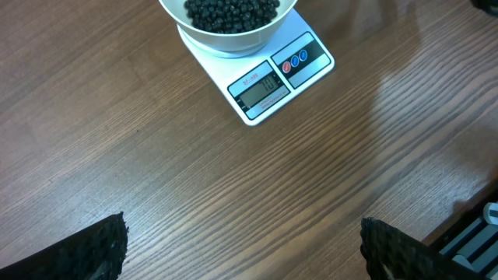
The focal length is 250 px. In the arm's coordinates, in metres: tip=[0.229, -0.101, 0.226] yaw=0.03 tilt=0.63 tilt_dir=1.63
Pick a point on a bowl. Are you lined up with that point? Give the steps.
Bowl: at (244, 41)
Where the gripper would land if it went straight down: (252, 198)
Offset right in the picture ≈ -0.010 m
Offset up in the picture ≈ 0.170 m
Picture right, in the arm's axes = (cos(yaw), sin(yaw)) = (cos(0.03), sin(0.03)) = (1.000, 0.030)
Picture up, in the arm's axes = (-sin(yaw), cos(yaw)) = (-0.030, 1.000)
Move = offset right × picture right + offset up × picture up = -0.010 × (1.000, 0.030) + 0.170 × (-0.030, 1.000) = (-0.015, 0.170) m
Target = tip + move = (0.229, -0.101) + (-0.015, 0.170) = (0.214, 0.069) m
Distance to move = √((-0.015)² + 0.170²) = 0.171 m
Lined up (within 0.02 m)? 0.171 ≥ 0.02, so no
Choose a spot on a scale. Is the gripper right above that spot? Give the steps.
Scale: at (261, 77)
Where the gripper would land if it went straight down: (252, 198)
Offset right in the picture ≈ 0.011 m
Offset up in the picture ≈ 0.157 m
Picture right, in the arm's axes = (cos(yaw), sin(yaw)) = (cos(0.03), sin(0.03)) = (1.000, 0.030)
Picture up, in the arm's axes = (-sin(yaw), cos(yaw)) = (-0.030, 1.000)
Move = offset right × picture right + offset up × picture up = 0.011 × (1.000, 0.030) + 0.157 × (-0.030, 1.000) = (0.006, 0.157) m
Target = tip + move = (0.229, -0.101) + (0.006, 0.157) = (0.235, 0.056) m
Distance to move = √(0.006² + 0.157²) = 0.157 m
Lined up (within 0.02 m)? 0.157 ≥ 0.02, so no
